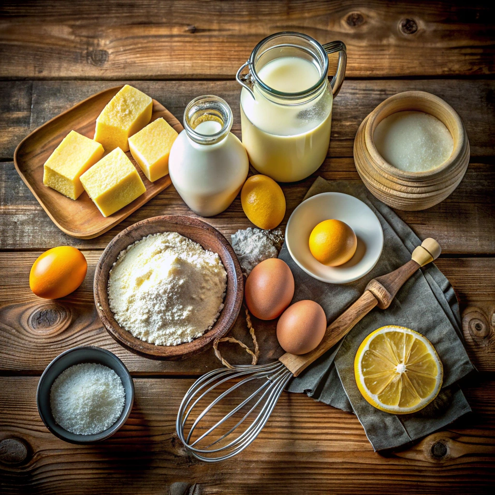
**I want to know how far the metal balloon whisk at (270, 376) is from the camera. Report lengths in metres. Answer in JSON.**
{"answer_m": 0.613}

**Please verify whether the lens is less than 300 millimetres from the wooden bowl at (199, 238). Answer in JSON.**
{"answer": false}

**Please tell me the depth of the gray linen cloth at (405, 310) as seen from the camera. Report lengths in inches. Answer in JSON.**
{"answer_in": 24.9}

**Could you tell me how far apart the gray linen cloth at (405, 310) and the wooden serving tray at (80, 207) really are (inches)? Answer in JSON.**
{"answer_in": 12.5}

